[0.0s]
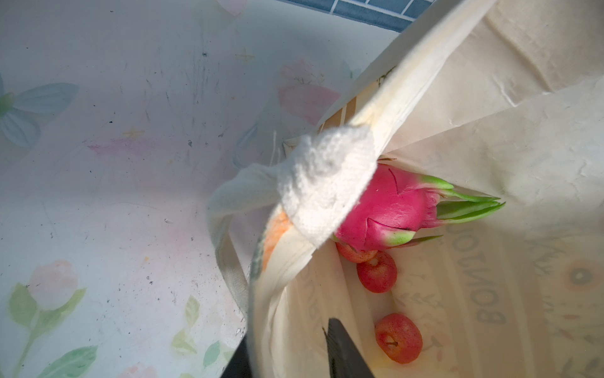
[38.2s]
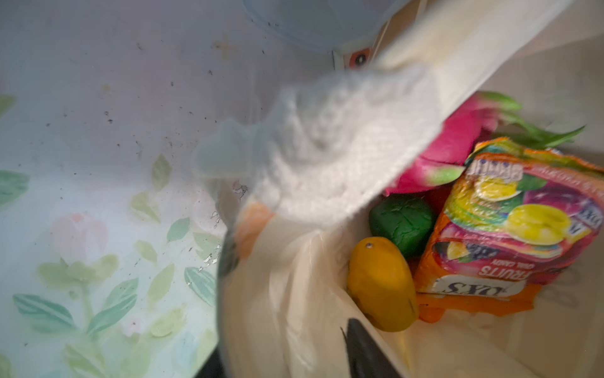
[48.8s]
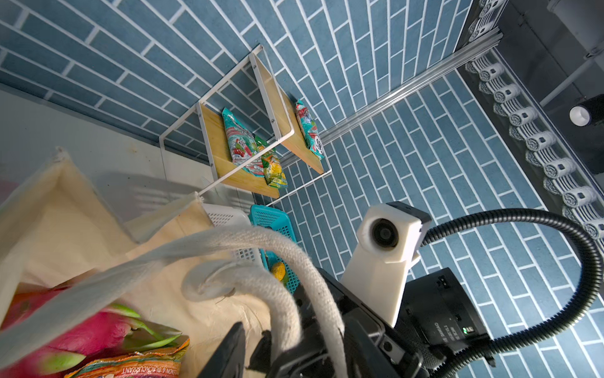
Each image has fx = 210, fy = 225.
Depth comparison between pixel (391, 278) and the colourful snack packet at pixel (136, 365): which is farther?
colourful snack packet at pixel (136, 365)
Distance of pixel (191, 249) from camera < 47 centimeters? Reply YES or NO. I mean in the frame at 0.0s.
YES
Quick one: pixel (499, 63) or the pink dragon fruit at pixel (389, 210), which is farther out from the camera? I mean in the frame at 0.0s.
pink dragon fruit at pixel (389, 210)
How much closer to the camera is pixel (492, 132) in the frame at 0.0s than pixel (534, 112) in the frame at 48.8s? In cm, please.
48.6
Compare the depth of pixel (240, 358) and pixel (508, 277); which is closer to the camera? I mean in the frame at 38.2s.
pixel (240, 358)
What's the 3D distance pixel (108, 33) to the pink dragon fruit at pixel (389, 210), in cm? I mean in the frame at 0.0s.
39.1
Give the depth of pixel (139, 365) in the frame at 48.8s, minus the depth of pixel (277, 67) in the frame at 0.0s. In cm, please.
-13.2
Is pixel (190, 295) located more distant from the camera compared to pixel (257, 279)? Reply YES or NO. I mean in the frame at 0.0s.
YES
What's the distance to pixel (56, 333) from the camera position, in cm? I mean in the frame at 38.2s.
17.1
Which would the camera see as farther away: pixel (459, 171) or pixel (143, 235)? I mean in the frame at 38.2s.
pixel (143, 235)
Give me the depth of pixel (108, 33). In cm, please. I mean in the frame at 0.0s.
28.4
